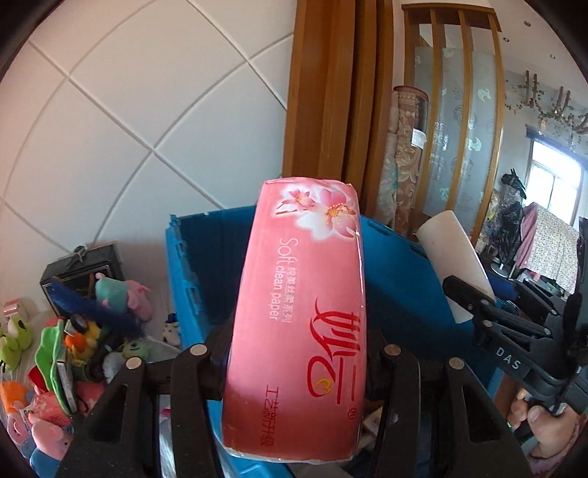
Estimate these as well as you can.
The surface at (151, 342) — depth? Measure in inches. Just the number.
16.8

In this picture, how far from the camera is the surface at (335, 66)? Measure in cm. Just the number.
57.5

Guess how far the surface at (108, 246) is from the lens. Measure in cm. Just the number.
51.9

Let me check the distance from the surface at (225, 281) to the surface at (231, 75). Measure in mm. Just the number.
636

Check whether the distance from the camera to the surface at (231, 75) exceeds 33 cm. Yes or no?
Yes.

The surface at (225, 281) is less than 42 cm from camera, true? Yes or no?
No.

